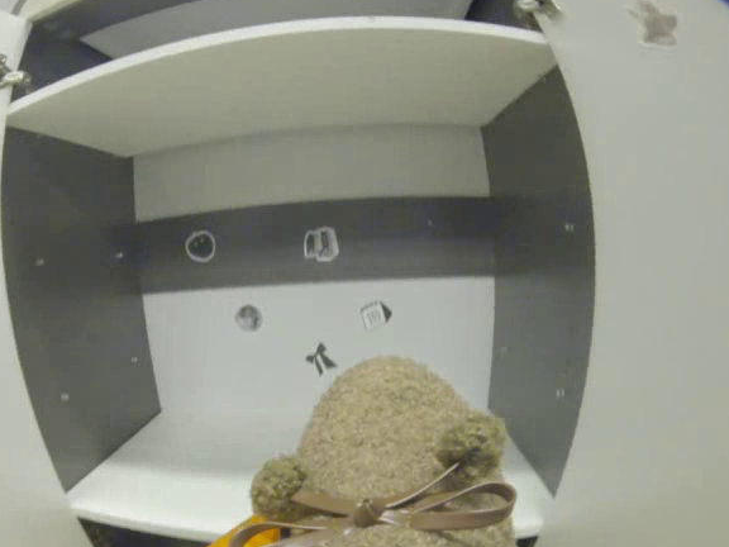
Operator: Looking at this photo, what's the depth of the point at (373,182)?
Robot: ~523 mm.
Operator: I'm trying to tell which is farther from the camera, the point at (15,452) or the point at (530,488).
Robot: The point at (530,488).
Operator: Give the depth of the point at (10,438) relative to the camera.
Robot: ~213 mm.
Operator: What's the z-distance of the point at (518,75) from the camera?
Robot: ~316 mm.
